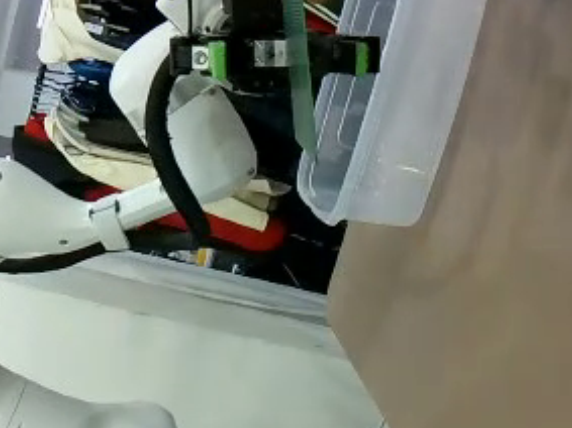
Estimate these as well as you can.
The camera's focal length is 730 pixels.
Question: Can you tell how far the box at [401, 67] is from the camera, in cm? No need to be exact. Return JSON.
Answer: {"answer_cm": 71}

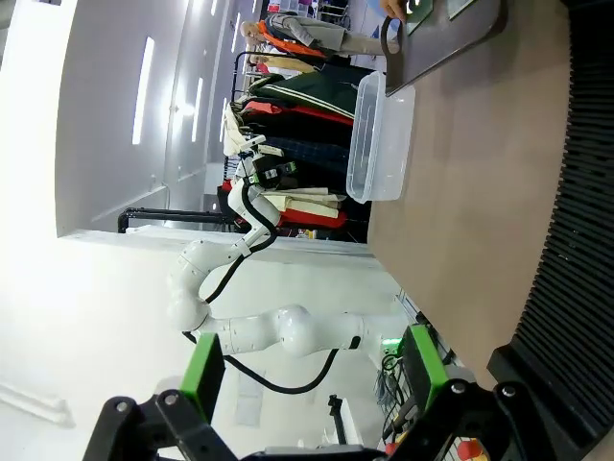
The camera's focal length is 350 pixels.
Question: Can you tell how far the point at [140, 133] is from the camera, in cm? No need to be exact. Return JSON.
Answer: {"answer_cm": 320}

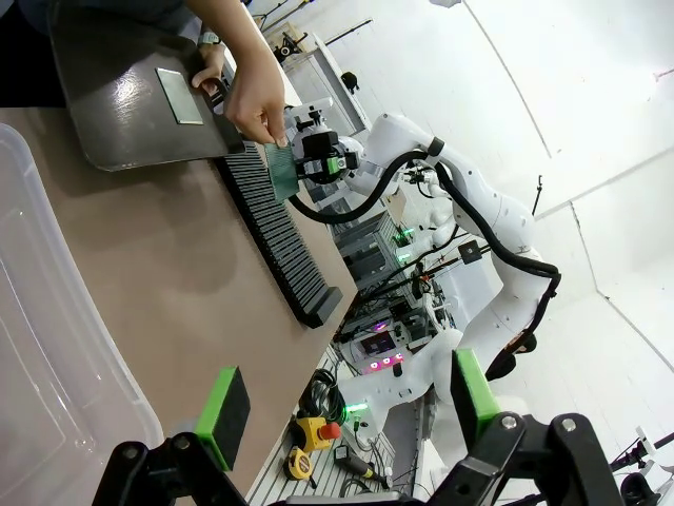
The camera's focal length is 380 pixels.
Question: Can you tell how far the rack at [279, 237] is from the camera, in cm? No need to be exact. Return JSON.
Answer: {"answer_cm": 83}

